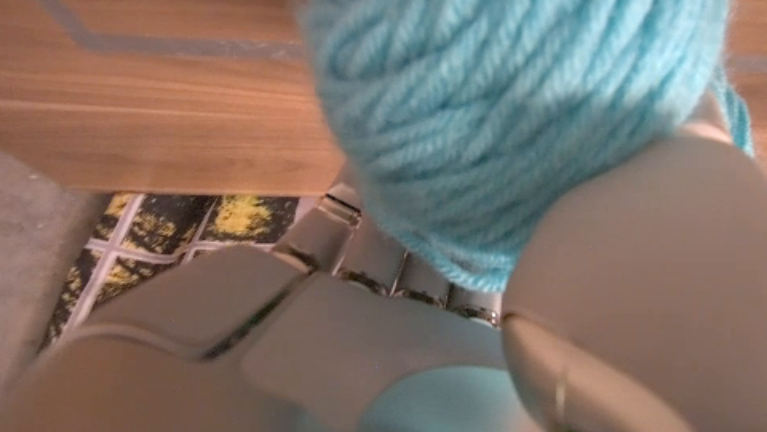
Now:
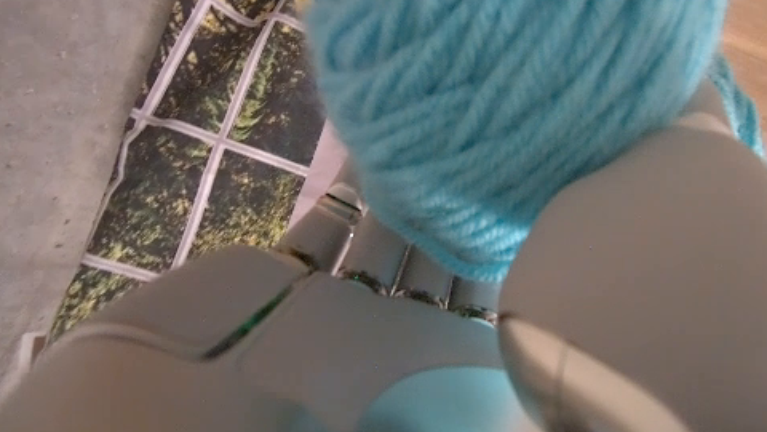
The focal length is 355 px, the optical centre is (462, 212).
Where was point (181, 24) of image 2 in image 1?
[78, 291]
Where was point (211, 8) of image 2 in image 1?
[118, 260]
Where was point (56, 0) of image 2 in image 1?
out of view
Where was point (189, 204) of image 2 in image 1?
out of view
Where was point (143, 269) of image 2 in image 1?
out of view
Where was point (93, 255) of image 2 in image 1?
out of view
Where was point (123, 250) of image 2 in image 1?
out of view
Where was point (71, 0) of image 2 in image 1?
out of view
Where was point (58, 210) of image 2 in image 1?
out of view
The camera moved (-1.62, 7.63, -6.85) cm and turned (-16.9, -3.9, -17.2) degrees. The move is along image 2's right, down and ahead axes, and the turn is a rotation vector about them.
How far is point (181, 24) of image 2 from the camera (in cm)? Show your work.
Same point in image 1: (78, 291)
Lens distortion: small, but non-square pixels can throw off triangulation
Depth by eye ≈ 54.4 cm
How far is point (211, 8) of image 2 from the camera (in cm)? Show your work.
Same point in image 1: (118, 260)
Lens distortion: small, but non-square pixels can throw off triangulation
Depth by eye ≈ 55.8 cm
